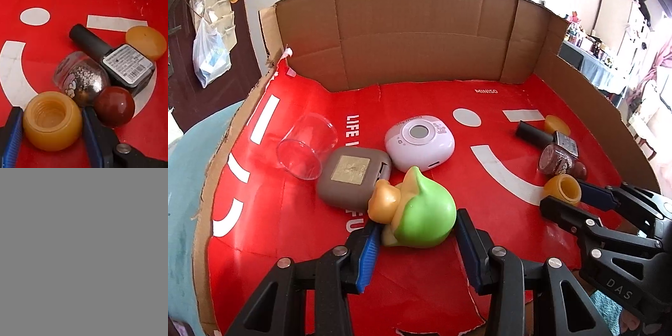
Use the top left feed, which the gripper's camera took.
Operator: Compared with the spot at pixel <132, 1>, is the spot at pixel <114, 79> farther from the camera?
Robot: No.
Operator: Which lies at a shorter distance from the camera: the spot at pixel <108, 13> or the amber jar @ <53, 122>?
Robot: The amber jar @ <53, 122>.
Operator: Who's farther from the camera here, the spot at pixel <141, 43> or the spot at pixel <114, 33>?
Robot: The spot at pixel <114, 33>.
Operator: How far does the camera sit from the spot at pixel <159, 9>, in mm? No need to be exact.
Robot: About 203 millimetres.
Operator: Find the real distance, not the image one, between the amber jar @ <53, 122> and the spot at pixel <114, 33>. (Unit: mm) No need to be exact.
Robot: About 113 millimetres.
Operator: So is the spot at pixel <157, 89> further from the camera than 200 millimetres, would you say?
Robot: No.
